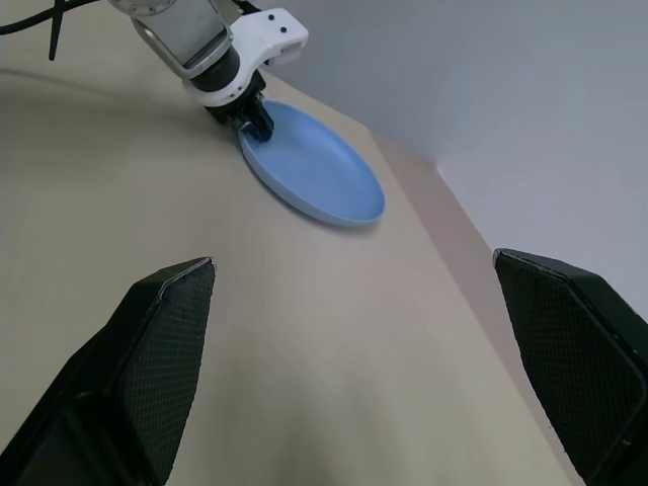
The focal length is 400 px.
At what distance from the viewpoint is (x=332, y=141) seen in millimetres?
518

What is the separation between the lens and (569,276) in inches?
2.85

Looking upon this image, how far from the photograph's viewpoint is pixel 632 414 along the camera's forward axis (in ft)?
0.189

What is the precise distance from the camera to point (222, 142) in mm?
400

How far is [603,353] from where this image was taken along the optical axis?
0.063 m

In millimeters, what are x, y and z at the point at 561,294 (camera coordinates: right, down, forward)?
(45, 9, 73)

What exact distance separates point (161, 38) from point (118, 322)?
269 mm

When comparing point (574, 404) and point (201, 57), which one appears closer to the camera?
point (574, 404)

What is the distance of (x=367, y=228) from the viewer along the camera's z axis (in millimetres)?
469

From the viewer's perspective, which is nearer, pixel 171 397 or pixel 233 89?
pixel 171 397

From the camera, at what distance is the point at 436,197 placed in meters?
0.692

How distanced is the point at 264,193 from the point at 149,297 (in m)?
0.318

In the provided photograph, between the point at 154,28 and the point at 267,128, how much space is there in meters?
0.154

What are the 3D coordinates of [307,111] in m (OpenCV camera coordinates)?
(-0.017, -0.196, 0.599)

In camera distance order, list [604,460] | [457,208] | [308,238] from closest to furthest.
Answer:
[604,460] < [308,238] < [457,208]

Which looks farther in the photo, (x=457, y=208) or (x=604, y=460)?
(x=457, y=208)

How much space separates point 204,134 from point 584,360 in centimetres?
38.0

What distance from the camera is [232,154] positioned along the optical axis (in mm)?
397

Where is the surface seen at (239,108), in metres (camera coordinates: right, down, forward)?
(-0.074, -0.126, 0.374)

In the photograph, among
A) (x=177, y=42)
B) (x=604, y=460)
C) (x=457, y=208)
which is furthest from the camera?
(x=457, y=208)

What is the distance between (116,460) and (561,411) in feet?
0.256

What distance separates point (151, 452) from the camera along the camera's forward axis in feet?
0.213

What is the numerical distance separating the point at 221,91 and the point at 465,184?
0.534 meters
